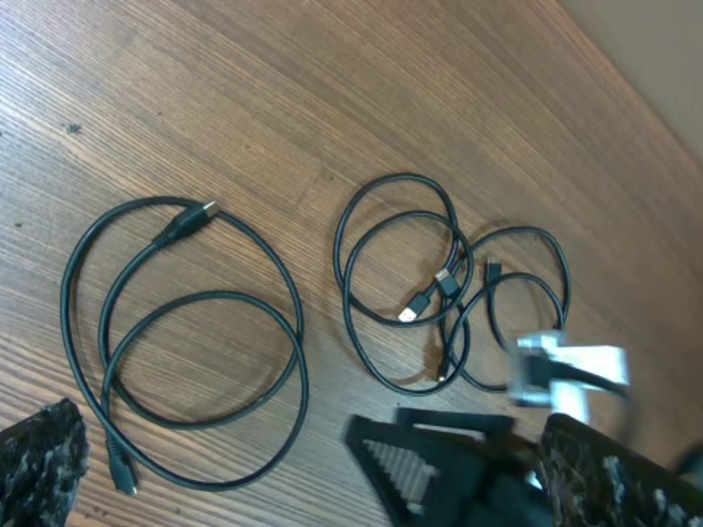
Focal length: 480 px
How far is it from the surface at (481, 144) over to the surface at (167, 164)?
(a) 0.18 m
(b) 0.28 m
b
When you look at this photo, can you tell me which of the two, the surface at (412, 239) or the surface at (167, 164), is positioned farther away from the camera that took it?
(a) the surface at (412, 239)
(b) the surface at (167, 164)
a
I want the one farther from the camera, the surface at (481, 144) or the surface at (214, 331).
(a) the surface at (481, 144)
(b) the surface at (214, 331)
a
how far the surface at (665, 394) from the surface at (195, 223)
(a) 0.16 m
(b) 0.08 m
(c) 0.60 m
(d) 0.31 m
c
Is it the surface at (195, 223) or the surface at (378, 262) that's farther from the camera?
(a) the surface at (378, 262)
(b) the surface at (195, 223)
a
